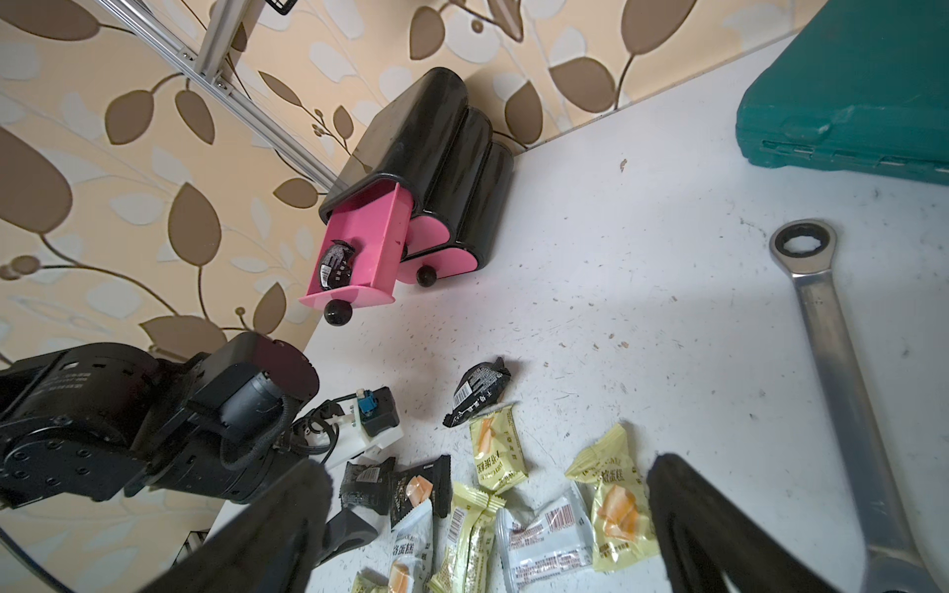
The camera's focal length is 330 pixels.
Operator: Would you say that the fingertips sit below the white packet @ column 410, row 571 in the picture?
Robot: No.
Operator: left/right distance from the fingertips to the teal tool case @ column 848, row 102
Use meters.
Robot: Right: 0.240 meters.
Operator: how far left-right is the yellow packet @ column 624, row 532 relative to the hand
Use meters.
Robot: Right: 0.088 meters.
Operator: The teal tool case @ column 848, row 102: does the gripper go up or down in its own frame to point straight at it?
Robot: Up.
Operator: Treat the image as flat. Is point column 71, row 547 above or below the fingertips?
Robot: Below.
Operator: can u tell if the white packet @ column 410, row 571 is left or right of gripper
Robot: Left.
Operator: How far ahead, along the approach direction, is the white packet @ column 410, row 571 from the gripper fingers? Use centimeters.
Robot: 8.8 centimeters.
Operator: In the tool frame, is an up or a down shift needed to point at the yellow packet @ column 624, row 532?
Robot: Down.
